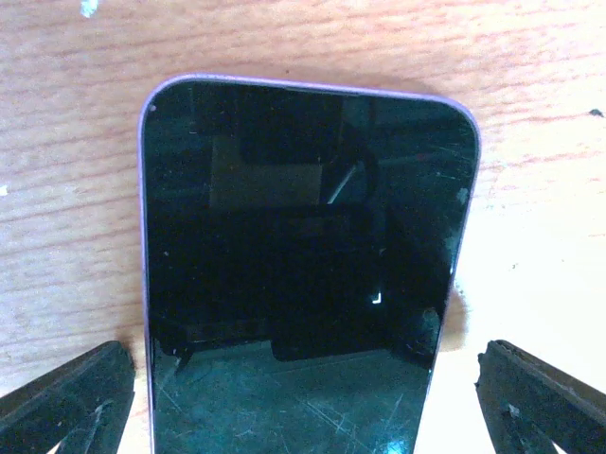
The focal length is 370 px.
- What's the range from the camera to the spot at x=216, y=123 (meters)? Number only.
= 0.075
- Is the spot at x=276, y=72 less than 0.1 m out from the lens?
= yep
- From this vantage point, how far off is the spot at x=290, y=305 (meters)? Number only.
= 0.090
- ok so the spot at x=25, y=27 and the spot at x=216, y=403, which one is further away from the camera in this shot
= spot at x=216, y=403
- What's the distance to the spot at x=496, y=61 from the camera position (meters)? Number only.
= 0.079
